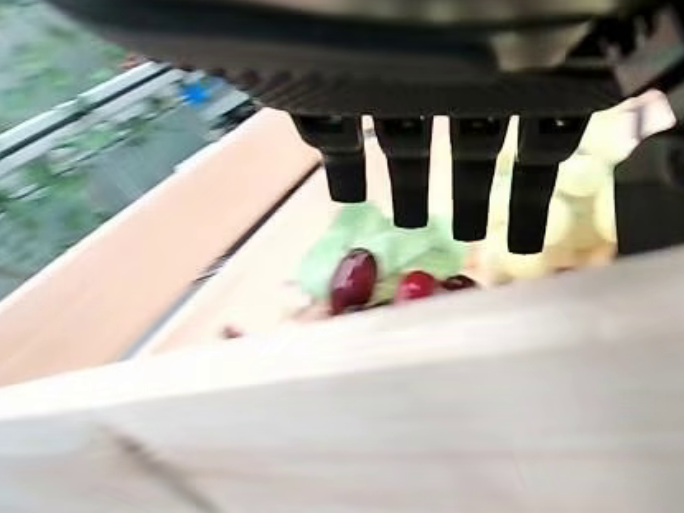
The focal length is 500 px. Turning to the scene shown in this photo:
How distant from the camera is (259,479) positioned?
0.10 meters

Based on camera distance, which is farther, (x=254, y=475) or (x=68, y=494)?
(x=68, y=494)

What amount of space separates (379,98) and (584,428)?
51 millimetres

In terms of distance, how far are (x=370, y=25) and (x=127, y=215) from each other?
30.2 cm

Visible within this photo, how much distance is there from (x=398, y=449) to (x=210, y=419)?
0.03 m

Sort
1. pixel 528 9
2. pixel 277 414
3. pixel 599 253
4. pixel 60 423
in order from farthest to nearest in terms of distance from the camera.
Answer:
pixel 599 253, pixel 60 423, pixel 277 414, pixel 528 9

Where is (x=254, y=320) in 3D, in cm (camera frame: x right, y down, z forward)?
(-4.2, 3.2, 26.3)

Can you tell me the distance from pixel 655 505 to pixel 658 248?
3.7cm

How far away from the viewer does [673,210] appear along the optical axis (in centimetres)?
6.3

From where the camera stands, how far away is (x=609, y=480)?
6.3 centimetres

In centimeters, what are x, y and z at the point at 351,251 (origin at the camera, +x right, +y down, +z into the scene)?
(0.5, -0.3, 21.1)

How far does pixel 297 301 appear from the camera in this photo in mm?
250

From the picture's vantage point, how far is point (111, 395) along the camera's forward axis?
100 mm

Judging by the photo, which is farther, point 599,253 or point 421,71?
point 599,253

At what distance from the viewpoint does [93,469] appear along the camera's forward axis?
126 mm

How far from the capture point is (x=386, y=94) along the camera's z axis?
0.226ft

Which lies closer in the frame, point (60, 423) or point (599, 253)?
point (60, 423)

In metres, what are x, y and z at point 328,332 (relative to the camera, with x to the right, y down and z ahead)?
(-0.001, 0.010, 0.069)

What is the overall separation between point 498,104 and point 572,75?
1.1 centimetres

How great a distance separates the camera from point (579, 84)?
0.198 ft

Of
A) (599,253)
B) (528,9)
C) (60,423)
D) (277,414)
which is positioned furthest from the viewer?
(599,253)

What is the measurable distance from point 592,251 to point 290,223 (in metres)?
0.23

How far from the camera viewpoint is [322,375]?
2.67 inches
